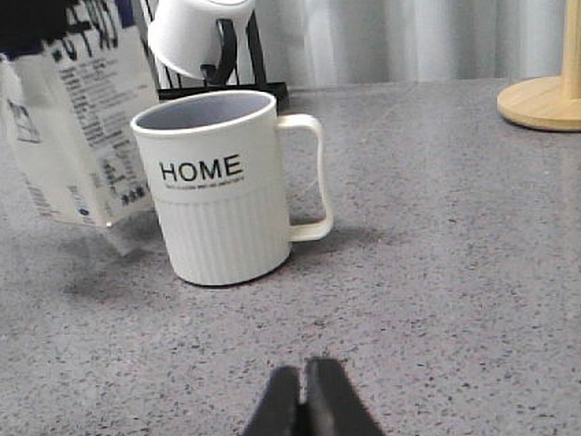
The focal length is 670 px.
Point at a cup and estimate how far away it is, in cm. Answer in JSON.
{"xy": [211, 151], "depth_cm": 35.0}
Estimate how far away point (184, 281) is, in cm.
40.5
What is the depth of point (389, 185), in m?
0.50
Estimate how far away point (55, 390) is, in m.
0.33
